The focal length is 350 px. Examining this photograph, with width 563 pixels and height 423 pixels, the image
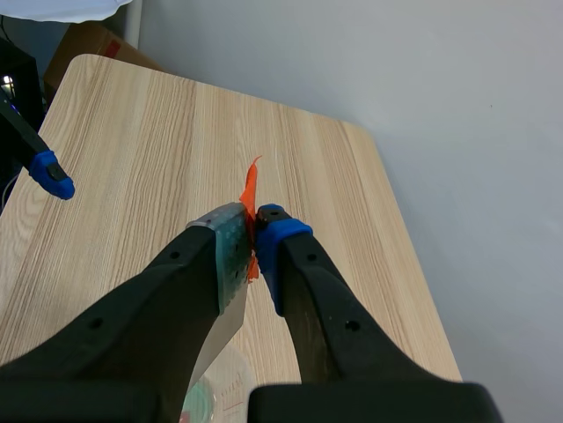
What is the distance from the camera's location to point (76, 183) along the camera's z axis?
0.441 meters

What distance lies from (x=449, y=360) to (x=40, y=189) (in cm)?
60.1

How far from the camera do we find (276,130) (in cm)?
65.9

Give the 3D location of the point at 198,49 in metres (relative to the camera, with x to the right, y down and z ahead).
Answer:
(-0.226, -0.406, 0.874)

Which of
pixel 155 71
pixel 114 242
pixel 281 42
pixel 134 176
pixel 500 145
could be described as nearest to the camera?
pixel 114 242

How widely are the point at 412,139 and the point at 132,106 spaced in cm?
56.1

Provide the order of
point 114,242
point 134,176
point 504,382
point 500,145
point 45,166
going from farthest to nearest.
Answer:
point 504,382 → point 500,145 → point 134,176 → point 114,242 → point 45,166

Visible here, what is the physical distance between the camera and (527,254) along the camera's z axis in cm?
76.5

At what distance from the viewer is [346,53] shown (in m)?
0.710

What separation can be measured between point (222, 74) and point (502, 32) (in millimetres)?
616

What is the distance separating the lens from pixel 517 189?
701 millimetres

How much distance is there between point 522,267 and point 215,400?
0.761 meters

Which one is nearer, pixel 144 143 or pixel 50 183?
pixel 50 183

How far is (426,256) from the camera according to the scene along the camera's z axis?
2.969ft

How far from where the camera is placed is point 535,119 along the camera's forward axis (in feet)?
2.030

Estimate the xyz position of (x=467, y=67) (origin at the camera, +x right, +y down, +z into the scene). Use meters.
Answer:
(0.332, -0.260, 0.626)

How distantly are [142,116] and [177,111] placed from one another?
62 mm

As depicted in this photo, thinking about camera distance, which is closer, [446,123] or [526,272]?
[446,123]

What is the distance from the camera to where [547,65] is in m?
0.568

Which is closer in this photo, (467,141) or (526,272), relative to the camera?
(467,141)

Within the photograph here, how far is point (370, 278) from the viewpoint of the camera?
53.3 centimetres

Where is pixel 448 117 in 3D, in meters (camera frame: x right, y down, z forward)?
(0.326, -0.184, 0.690)

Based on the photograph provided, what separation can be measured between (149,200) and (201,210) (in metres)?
0.069
